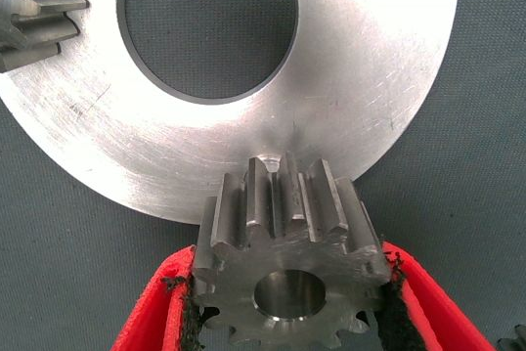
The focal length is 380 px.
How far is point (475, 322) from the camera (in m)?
0.160
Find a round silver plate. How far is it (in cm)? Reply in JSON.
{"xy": [154, 148], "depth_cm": 12.0}
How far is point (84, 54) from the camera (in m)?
0.108
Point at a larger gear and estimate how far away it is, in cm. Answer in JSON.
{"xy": [289, 265], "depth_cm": 7.5}
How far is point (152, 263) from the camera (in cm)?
14.7
